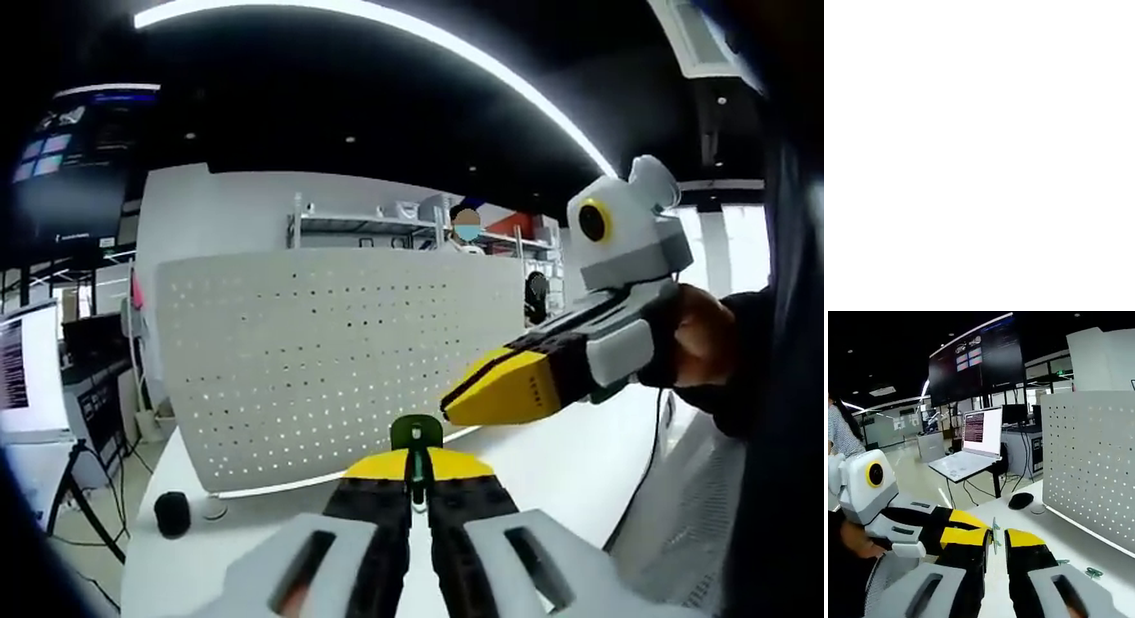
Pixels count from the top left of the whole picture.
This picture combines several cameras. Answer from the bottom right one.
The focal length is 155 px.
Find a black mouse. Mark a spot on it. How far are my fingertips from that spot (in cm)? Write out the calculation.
Where the fingertips would meet: at (1007, 519), depth: about 12.8 cm
Black mouse: at (1021, 499), depth: about 55.5 cm
Ahead = object depth - fingertip depth = 55.5 - 12.8 = 42.7 cm
Right of the fingertips: about 8.6 cm
Down from the fingertips: about 10.9 cm
Distance = sqrt(ahead^2 + right^2 + down^2) = sqrt(42.7^2 + 8.6^2 + 10.9^2) = 44.9 cm
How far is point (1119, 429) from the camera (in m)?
0.23
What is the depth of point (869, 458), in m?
0.12
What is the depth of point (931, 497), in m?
2.20
